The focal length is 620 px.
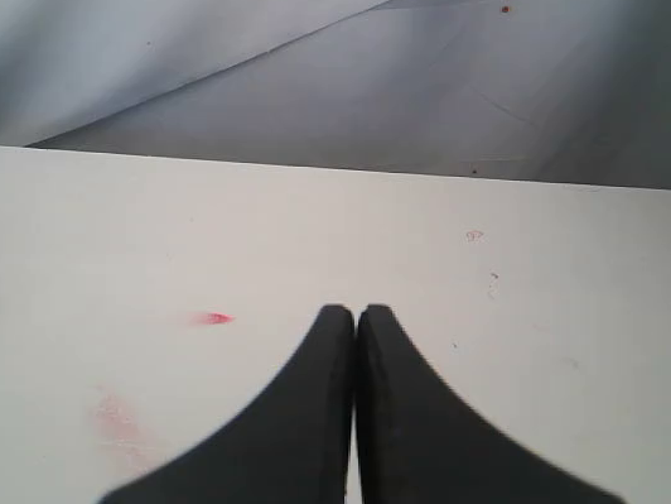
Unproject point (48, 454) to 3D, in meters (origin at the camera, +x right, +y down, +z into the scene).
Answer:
(-0.162, 0.114, 0.367)

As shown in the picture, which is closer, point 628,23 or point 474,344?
point 474,344

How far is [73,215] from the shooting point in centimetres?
61.2

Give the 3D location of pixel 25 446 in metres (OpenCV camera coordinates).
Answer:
(-0.177, 0.110, 0.371)

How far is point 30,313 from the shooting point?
477mm

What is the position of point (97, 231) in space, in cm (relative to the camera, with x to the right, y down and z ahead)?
(-22.1, -1.9, 58.6)

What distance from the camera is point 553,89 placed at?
36.47 inches

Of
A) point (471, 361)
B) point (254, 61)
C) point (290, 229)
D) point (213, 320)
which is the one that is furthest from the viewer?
point (254, 61)

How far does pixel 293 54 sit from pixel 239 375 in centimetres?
62.7

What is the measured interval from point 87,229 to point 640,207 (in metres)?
0.553

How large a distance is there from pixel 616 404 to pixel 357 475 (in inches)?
13.69

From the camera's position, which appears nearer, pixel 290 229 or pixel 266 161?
pixel 290 229

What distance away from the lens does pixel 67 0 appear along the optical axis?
35.44 inches

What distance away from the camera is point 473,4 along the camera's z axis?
34.07 inches

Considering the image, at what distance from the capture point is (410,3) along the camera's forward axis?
2.853 ft

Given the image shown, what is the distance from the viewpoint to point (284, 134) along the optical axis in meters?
0.998

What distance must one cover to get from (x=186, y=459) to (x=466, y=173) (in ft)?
3.255

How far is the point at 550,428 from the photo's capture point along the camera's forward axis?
1.268ft

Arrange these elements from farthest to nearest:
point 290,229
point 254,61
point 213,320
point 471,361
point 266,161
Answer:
point 266,161
point 254,61
point 290,229
point 213,320
point 471,361

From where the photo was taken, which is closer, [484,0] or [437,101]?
[484,0]

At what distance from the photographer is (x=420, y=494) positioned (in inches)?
2.28

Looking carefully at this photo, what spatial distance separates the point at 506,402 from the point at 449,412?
34.7cm

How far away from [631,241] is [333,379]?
0.572m
